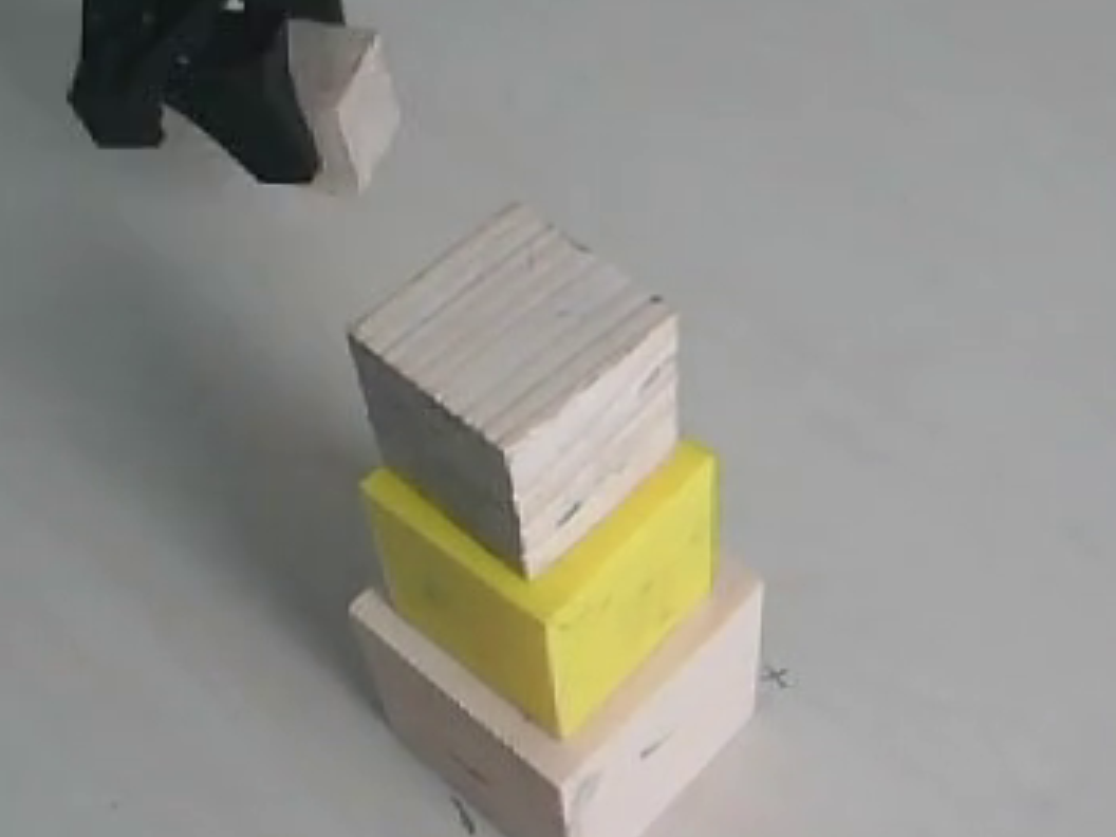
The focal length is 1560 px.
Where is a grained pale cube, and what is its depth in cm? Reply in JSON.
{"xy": [512, 382], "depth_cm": 31.9}
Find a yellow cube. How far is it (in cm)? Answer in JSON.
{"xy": [575, 610], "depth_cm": 35.4}
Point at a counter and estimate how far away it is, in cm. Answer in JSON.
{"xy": [1108, 493], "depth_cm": 52.5}
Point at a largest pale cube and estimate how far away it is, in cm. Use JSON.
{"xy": [680, 737], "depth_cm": 44.2}
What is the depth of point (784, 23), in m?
0.66
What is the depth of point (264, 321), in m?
0.59
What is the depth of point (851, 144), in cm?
62.0
